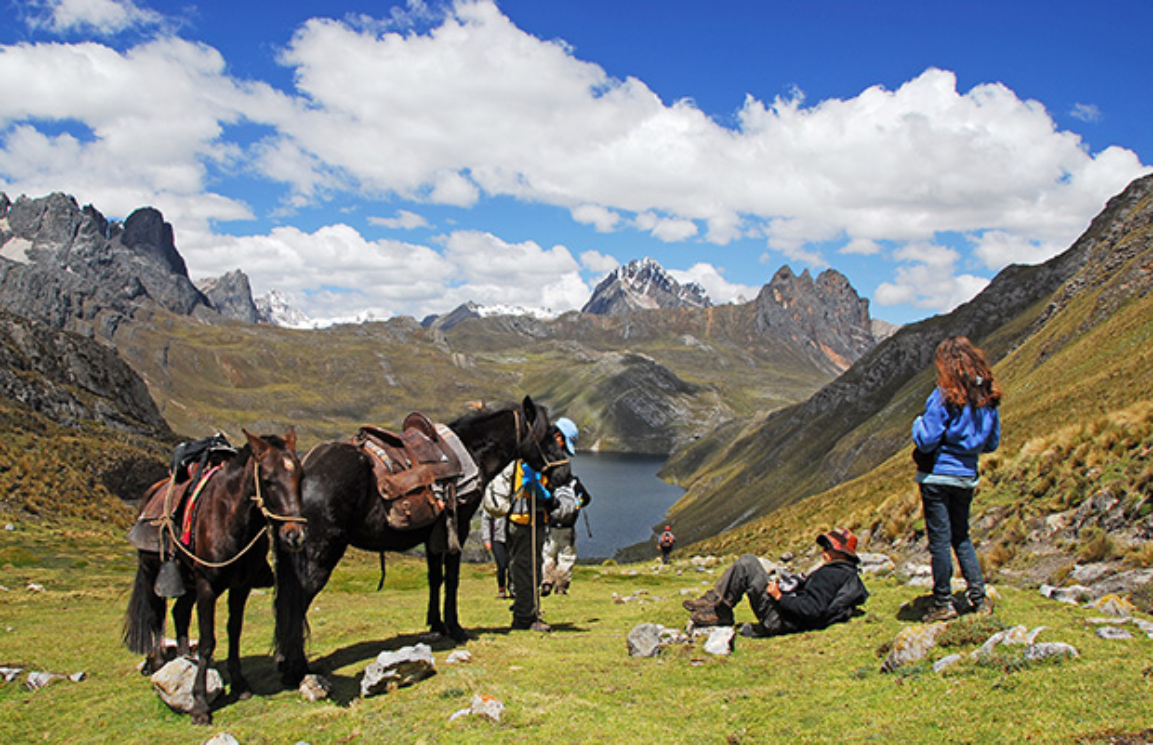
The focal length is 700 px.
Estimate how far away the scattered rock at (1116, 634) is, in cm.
784.4
